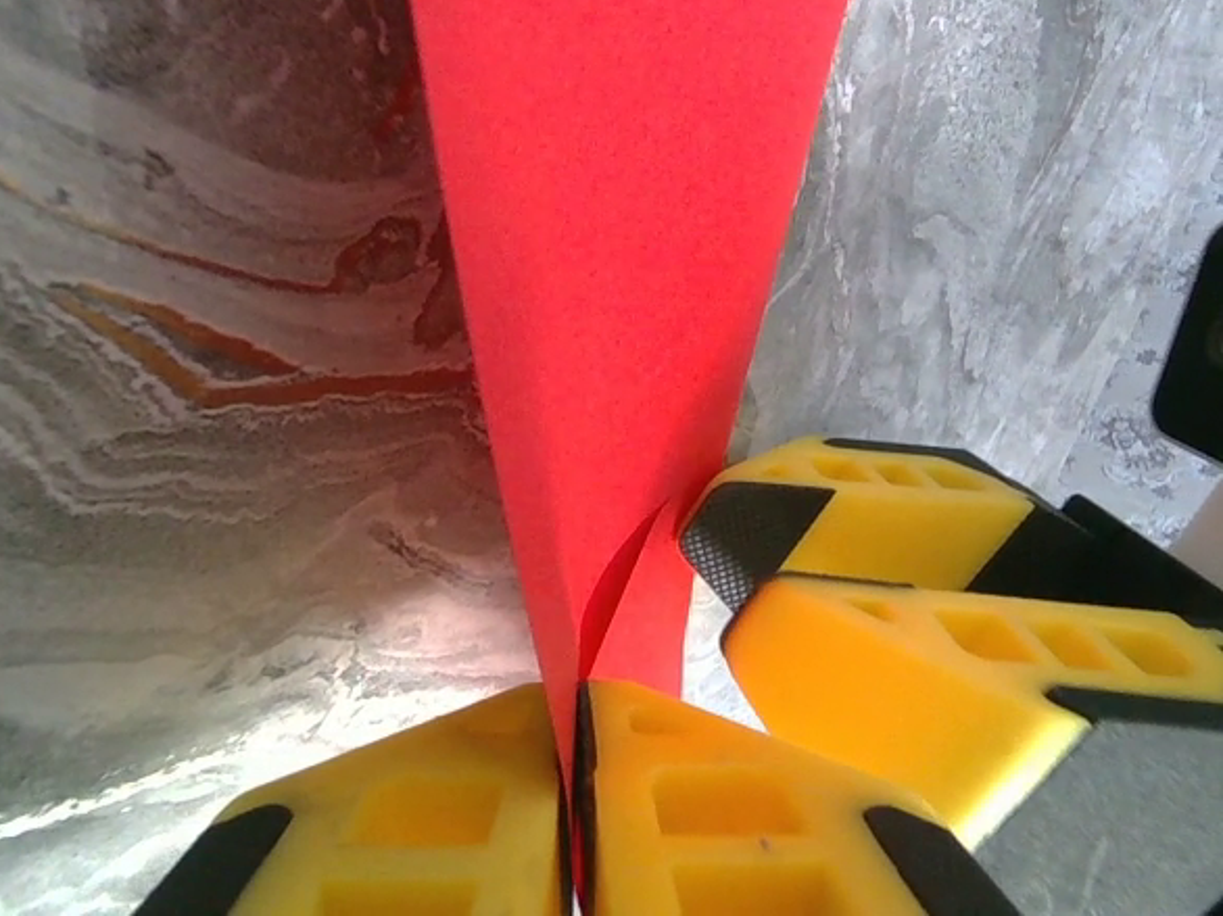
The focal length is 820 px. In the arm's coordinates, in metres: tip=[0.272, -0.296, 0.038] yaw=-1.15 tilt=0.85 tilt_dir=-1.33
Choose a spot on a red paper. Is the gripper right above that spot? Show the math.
Red paper: pixel (627, 65)
Where the gripper would land: (433, 614)
Error right in the picture ≈ 0.033 m
Error up in the picture ≈ 0.063 m
Picture right, in the arm's axes = (cos(yaw), sin(yaw)) = (cos(-1.15), sin(-1.15)) = (0.408, -0.913)
Picture up, in the arm's axes = (-sin(yaw), cos(yaw)) = (0.913, 0.408)
Move = error right × picture right + error up × picture up = 0.033 × (0.408, -0.913) + 0.063 × (0.913, 0.408) = (0.071, -0.004) m
New position = tip + move = (0.272, -0.296) + (0.071, -0.004) = (0.343, -0.300) m
Distance to move = √(0.071² + (-0.004)²) = 0.071 m
Lined up (within 0.02 m)? 0.071 ≥ 0.02, so no
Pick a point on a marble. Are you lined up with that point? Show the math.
Marble: pixel (201, 556)
Where the gripper would land: (433, 614)
Error right in the picture ≈ -0.025 m
Error up in the picture ≈ 0.028 m
Picture right, in the arm's axes = (cos(yaw), sin(yaw)) = (cos(-1.15), sin(-1.15)) = (0.408, -0.913)
Picture up, in the arm's axes = (-sin(yaw), cos(yaw)) = (0.913, 0.408)
Move = error right × picture right + error up × picture up = -0.025 × (0.408, -0.913) + 0.028 × (0.913, 0.408) = (0.015, 0.034) m
New position = tip + move = (0.272, -0.296) + (0.015, 0.034) = (0.287, -0.262) m
Distance to move = √(0.015² + 0.034²) = 0.037 m
Lined up (within 0.02 m)? 0.037 ≥ 0.02, so no
